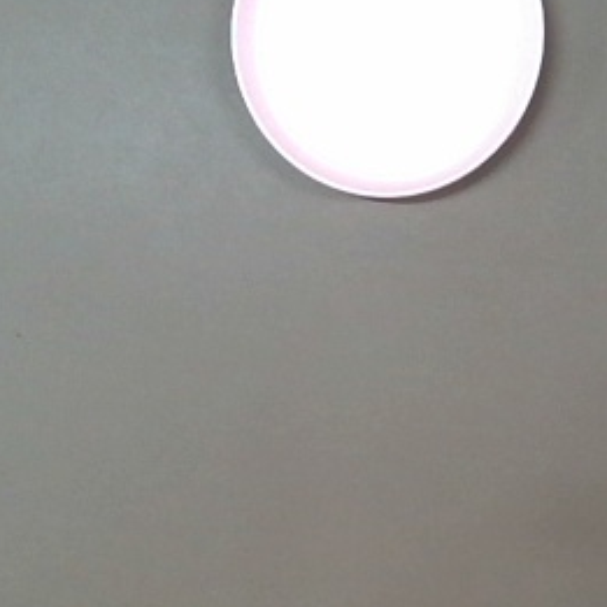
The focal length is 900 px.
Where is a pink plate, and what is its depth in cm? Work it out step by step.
Position in the image: (389, 1)
Endpoints: (233, 33), (543, 33)
Span in the image = 543 - 233 = 310 px
Actual span: about 19.7 cm
Depth = focal length * actual span / span in the image = 900 * 19.7 / 310 = 57.2 cm
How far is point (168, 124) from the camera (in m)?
0.610
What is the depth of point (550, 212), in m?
0.606
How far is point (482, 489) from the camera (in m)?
0.646
